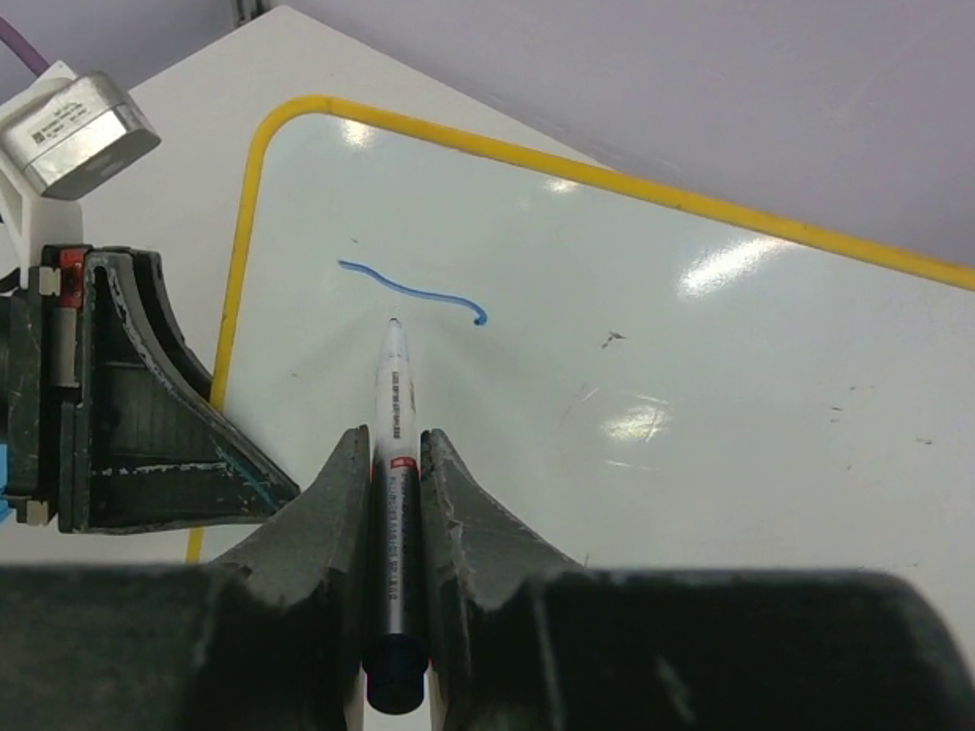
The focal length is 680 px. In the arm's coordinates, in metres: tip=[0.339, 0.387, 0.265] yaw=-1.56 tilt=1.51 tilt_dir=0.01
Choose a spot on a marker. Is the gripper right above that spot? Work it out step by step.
Marker: at (394, 397)
Spot straight below the gripper: (397, 441)
Gap right in the image ≈ 0.000 m
Gap up in the image ≈ 0.021 m
Image right, in the arm's axes = (cos(yaw), sin(yaw)) = (cos(-1.56), sin(-1.56)) = (0.011, -1.000)
Image up, in the arm's axes = (-sin(yaw), cos(yaw)) = (1.000, 0.011)
Move = gap right · image right + gap up · image up = 0.000 · (0.011, -1.000) + 0.021 · (1.000, 0.011) = (0.021, 0.000) m
Goal = tip + move = (0.339, 0.387) + (0.021, 0.000) = (0.360, 0.387) m
Length of the move = √(0.021² + 0.000²) = 0.021 m
Lined up (within 0.02 m)? 0.021 ≥ 0.02, so no
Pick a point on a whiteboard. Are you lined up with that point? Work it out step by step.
Whiteboard: at (717, 394)
Spot straight below the gripper: (397, 441)
Gap right in the image ≈ 0.097 m
Gap up in the image ≈ 0.038 m
Image right, in the arm's axes = (cos(yaw), sin(yaw)) = (cos(-1.56), sin(-1.56)) = (0.011, -1.000)
Image up, in the arm's axes = (-sin(yaw), cos(yaw)) = (1.000, 0.011)
Move = gap right · image right + gap up · image up = 0.097 · (0.011, -1.000) + 0.038 · (1.000, 0.011) = (0.039, -0.097) m
Goal = tip + move = (0.339, 0.387) + (0.039, -0.097) = (0.378, 0.290) m
Length of the move = √(0.039² + (-0.097)²) = 0.105 m
Lined up (within 0.02 m)? 0.105 ≥ 0.02, so no
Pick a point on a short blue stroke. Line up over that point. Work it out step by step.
Short blue stroke: at (408, 289)
Spot straight below the gripper: (397, 441)
Gap right in the image ≈ 0.006 m
Gap up in the image ≈ 0.083 m
Image right, in the arm's axes = (cos(yaw), sin(yaw)) = (cos(-1.56), sin(-1.56)) = (0.011, -1.000)
Image up, in the arm's axes = (-sin(yaw), cos(yaw)) = (1.000, 0.011)
Move = gap right · image right + gap up · image up = 0.006 · (0.011, -1.000) + 0.083 · (1.000, 0.011) = (0.083, -0.005) m
Goal = tip + move = (0.339, 0.387) + (0.083, -0.005) = (0.422, 0.382) m
Length of the move = √(0.083² + (-0.005)²) = 0.083 m
Lined up before the move (within 0.02 m)? 0.083 ≥ 0.02, so no
